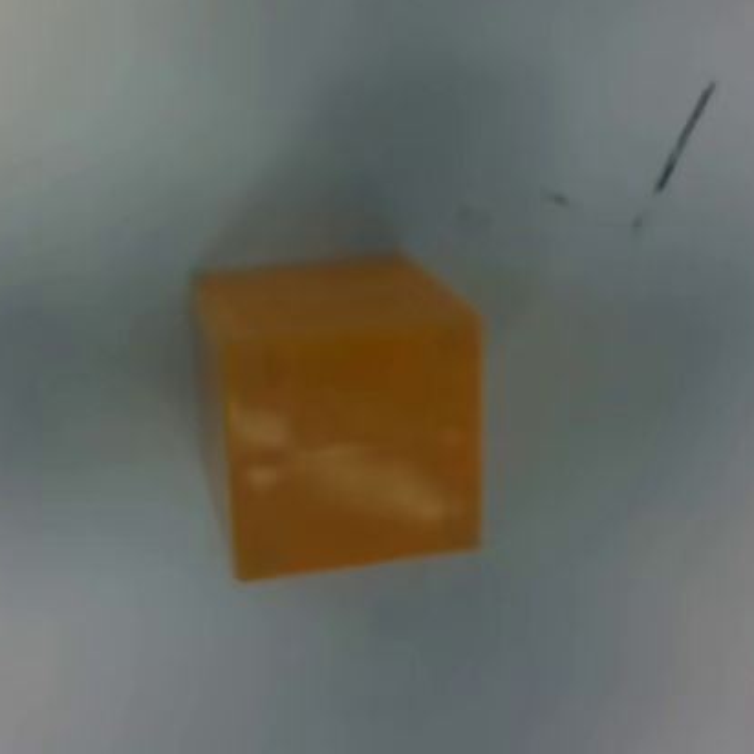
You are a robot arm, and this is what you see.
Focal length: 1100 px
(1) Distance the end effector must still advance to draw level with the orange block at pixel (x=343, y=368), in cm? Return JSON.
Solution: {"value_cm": 4.6}
